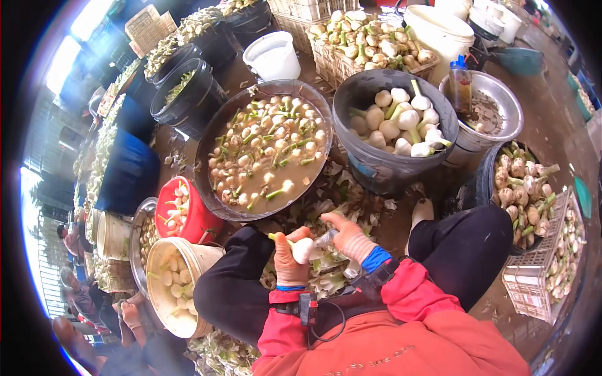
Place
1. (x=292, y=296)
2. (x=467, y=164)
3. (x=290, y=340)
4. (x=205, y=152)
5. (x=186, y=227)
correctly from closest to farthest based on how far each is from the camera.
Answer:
(x=290, y=340)
(x=292, y=296)
(x=186, y=227)
(x=467, y=164)
(x=205, y=152)

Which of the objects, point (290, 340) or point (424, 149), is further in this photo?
point (424, 149)

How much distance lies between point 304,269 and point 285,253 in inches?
2.47

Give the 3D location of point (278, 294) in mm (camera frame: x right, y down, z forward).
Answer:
(-83, 207, 352)

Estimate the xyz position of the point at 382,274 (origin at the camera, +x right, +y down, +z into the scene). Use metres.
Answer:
(0.122, 0.155, 0.336)

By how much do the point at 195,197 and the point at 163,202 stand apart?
235mm

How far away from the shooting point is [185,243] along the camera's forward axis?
0.440 metres

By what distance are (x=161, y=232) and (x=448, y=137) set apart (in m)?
1.081

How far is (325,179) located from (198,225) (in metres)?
0.536

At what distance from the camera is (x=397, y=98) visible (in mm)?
479

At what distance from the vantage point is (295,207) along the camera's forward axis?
0.755 metres

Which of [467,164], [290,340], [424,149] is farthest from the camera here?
[467,164]

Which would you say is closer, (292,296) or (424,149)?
(292,296)

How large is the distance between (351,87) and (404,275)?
19.35 inches

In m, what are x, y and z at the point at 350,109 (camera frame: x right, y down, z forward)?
(0.099, -0.266, 0.571)

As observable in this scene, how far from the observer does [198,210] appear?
0.625 m

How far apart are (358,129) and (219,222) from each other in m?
0.638

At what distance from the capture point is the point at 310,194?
762 millimetres

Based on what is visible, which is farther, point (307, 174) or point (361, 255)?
point (307, 174)

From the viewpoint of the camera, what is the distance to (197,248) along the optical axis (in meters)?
0.472

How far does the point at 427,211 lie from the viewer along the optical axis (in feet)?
2.037

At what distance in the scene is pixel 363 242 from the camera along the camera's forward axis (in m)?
0.378

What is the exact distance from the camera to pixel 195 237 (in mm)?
614
